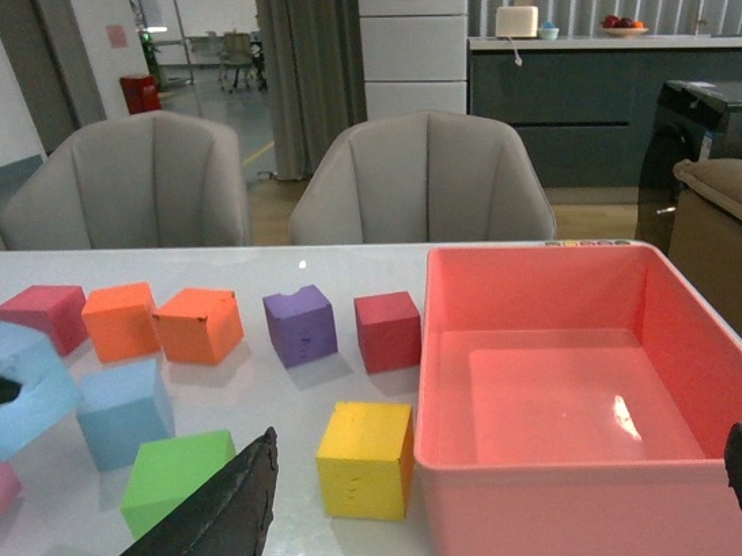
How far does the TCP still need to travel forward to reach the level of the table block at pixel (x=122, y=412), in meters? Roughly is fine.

About 0.26m.

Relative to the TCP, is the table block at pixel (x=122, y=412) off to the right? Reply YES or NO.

NO.

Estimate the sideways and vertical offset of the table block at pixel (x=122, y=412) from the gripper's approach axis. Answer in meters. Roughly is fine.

Left: 0.26m, then down: 0.21m.

